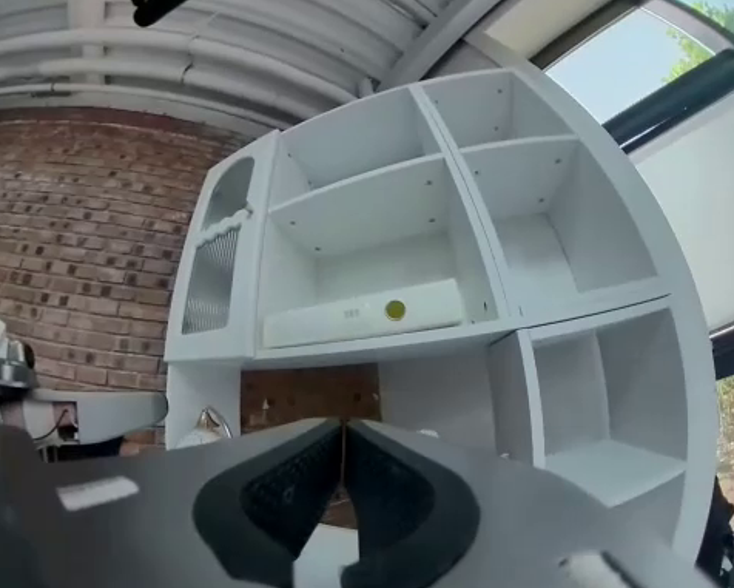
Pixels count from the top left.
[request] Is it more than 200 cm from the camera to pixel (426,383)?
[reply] no
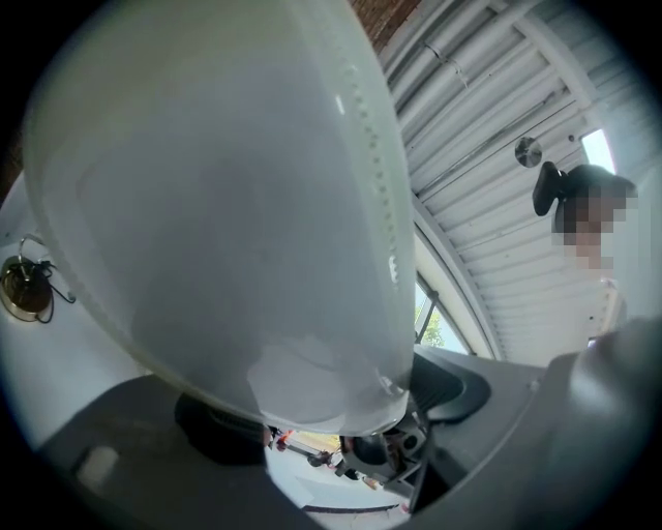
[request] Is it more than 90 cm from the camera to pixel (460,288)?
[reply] yes
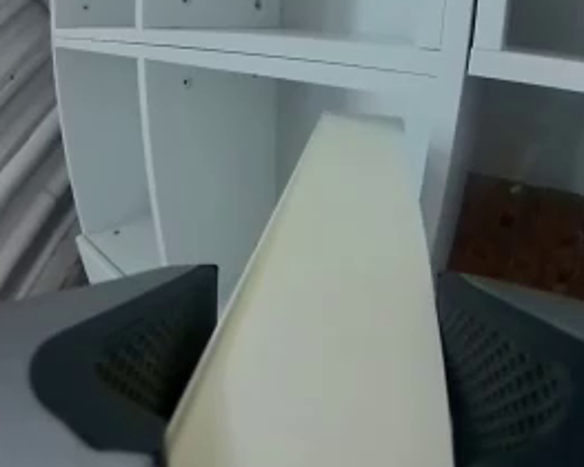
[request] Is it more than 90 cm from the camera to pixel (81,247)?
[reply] no
